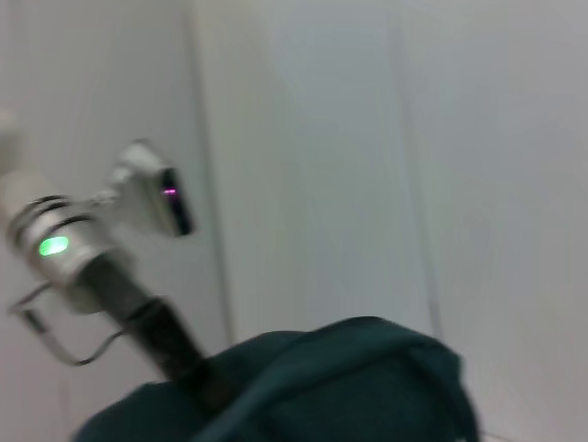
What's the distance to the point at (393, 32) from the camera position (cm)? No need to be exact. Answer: 70 cm
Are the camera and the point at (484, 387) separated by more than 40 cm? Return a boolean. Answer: True
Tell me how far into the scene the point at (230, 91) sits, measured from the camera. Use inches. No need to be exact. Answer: 48 in
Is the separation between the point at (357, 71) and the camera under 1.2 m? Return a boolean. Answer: True
